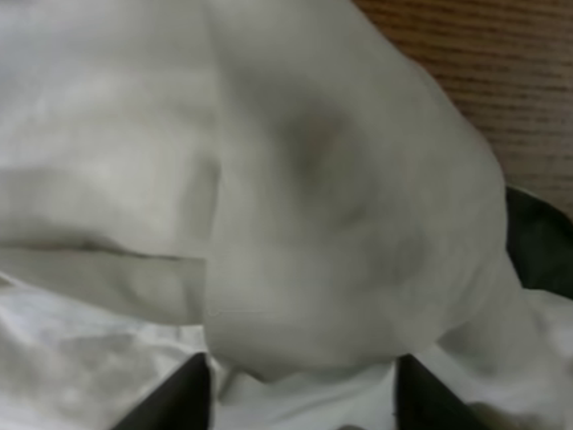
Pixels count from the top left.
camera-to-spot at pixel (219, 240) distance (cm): 11.1
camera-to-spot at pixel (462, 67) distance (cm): 10.3
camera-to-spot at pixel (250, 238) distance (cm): 11.0
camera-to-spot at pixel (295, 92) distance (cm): 10.1
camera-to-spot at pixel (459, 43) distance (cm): 10.1
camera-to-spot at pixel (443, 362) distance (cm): 11.7
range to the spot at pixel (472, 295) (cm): 11.6
